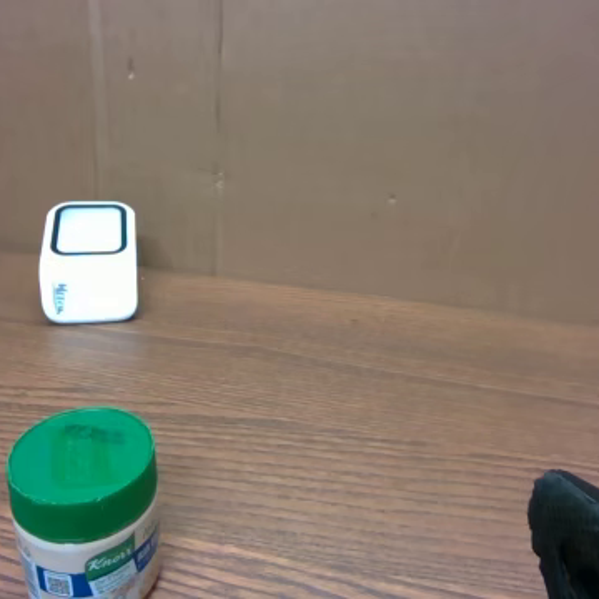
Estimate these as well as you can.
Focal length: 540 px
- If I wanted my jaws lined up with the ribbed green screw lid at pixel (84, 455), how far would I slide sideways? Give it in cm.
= left by 8.7
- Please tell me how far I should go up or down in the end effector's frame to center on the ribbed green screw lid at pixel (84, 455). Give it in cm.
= down by 9.7
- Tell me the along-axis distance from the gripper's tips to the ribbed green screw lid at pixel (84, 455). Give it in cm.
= 12.2
